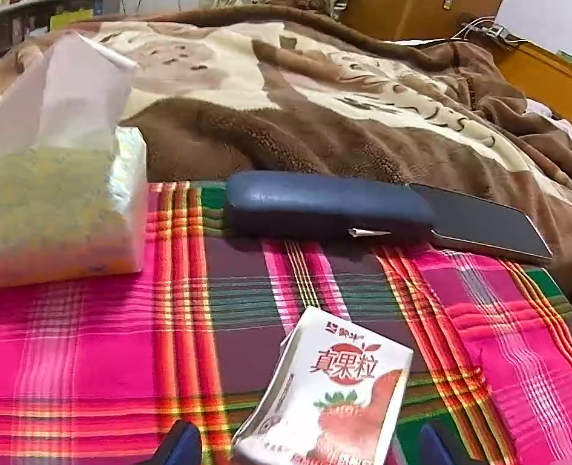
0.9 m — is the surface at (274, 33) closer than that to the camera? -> no
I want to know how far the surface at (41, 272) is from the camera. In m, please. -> roughly 0.167 m
